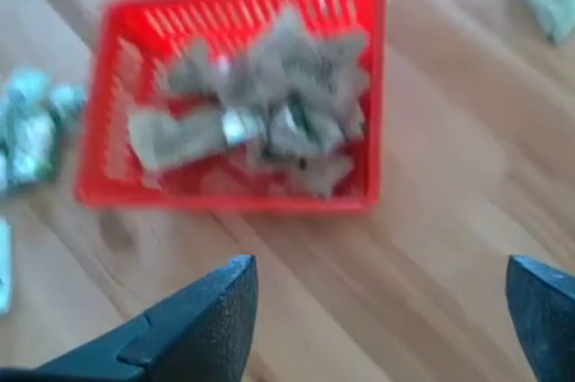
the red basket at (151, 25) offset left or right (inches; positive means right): -4.7
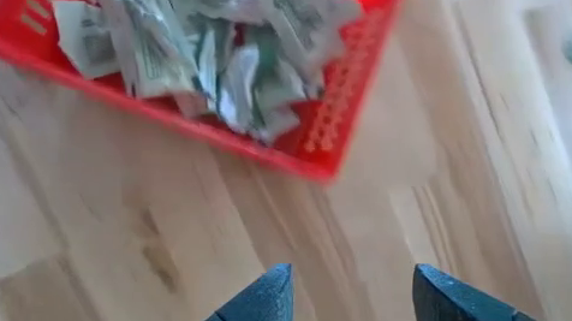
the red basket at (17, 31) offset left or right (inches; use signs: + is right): -5.4
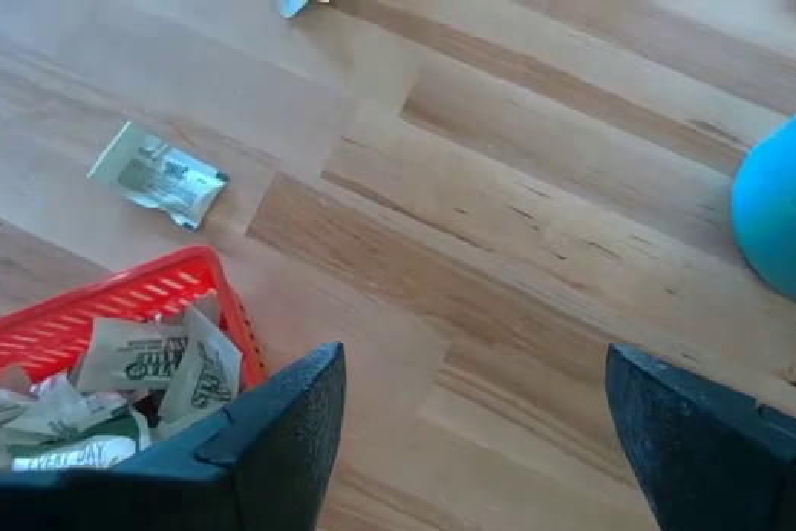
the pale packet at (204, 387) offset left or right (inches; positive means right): -4.3
